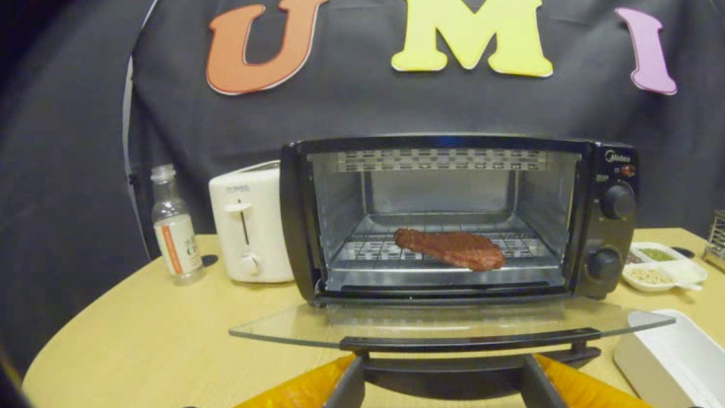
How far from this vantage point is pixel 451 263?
29.6 cm

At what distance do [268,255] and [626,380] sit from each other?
417 mm

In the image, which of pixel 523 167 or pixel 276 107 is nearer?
pixel 523 167

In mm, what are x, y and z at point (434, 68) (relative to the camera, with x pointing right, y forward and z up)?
(129, 593, 327)

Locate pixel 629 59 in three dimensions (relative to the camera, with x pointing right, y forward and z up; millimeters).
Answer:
(592, 479, 443)

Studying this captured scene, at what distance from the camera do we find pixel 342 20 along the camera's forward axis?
1.974ft

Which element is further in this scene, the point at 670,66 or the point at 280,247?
the point at 670,66

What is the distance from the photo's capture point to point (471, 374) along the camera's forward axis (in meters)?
0.117

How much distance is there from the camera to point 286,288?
1.296ft

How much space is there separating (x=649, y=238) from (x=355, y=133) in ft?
2.085

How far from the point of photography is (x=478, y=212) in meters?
0.462

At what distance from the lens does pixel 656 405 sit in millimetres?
98

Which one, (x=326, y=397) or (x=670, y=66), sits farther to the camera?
(x=670, y=66)

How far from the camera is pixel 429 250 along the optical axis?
12.57 inches

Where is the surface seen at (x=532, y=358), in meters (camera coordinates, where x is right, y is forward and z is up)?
(0.074, 0.112, -0.081)

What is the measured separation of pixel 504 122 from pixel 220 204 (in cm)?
54.5

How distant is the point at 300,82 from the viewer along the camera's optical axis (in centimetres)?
63.8

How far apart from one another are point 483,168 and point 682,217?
72.4cm

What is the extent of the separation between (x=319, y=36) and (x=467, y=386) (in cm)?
74.3

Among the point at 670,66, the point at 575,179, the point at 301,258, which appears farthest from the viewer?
the point at 670,66

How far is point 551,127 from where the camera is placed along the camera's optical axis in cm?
56.5

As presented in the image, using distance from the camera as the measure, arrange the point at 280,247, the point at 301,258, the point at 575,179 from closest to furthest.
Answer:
the point at 575,179
the point at 301,258
the point at 280,247

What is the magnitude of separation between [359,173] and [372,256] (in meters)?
0.162
